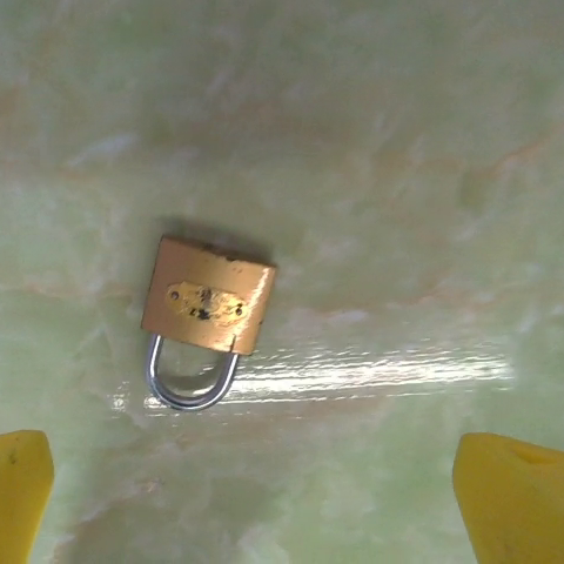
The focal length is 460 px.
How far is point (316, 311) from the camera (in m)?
0.203
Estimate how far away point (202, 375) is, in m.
0.207
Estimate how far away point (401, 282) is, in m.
0.201
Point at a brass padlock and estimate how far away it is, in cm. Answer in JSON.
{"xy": [208, 293], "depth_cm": 18.2}
